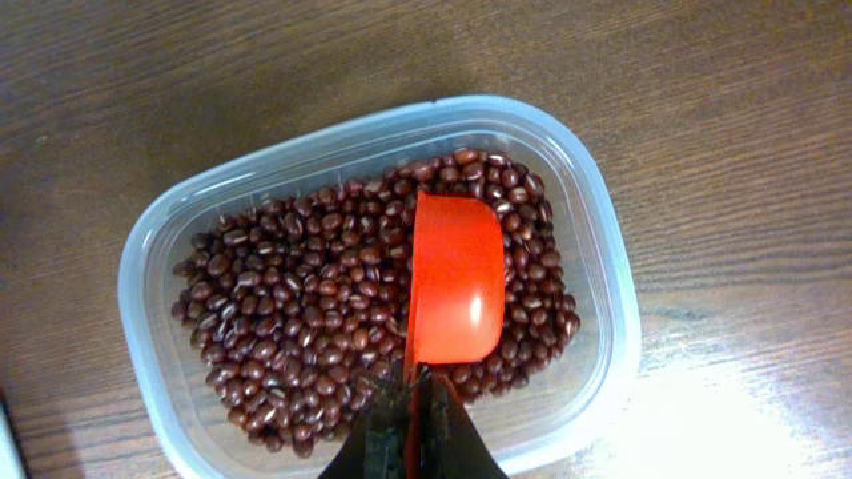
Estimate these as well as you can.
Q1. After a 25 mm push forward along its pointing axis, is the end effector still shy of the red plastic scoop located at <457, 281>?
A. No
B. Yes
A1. B.

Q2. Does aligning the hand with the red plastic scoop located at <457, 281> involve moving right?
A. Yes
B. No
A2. A.

